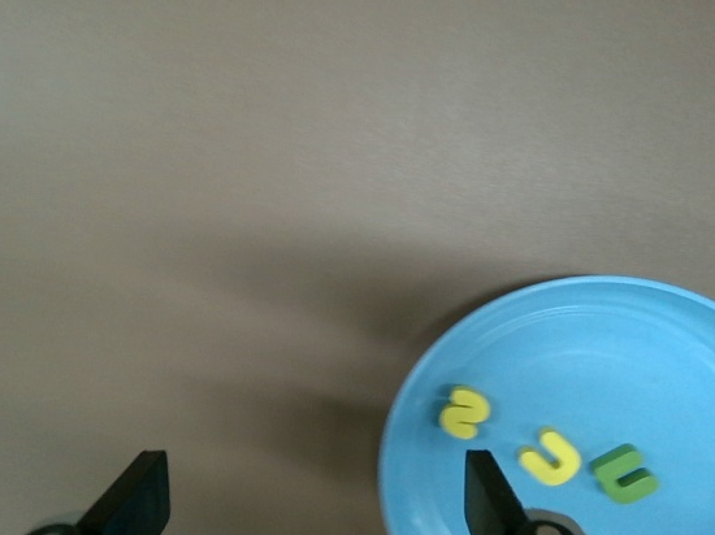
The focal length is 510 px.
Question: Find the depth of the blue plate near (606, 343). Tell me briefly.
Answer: 23.6 cm or so.

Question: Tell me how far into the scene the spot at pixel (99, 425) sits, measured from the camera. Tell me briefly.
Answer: The spot at pixel (99, 425) sits about 28.2 cm away.

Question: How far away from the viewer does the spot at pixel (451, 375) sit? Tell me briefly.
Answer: I'd say 24.2 cm.

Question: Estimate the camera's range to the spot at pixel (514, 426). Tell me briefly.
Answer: Approximately 24.6 cm.

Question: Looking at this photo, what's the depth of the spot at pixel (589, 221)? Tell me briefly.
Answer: The depth is 23.8 cm.

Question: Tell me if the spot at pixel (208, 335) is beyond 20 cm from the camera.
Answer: Yes

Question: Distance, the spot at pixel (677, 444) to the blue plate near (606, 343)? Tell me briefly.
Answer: It comes to 5.9 cm.

